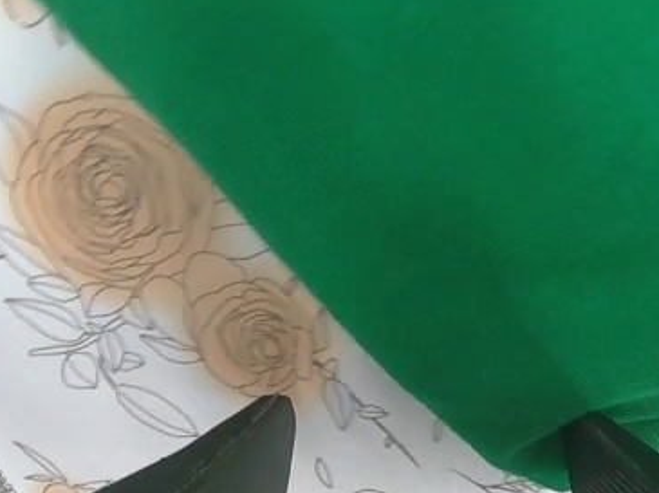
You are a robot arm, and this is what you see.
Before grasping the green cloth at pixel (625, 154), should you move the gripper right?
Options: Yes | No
Yes
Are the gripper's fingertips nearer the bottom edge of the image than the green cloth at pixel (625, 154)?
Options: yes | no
yes
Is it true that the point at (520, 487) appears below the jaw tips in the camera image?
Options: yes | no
yes
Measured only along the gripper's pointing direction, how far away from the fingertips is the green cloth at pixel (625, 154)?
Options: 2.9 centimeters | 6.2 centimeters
2.9 centimeters
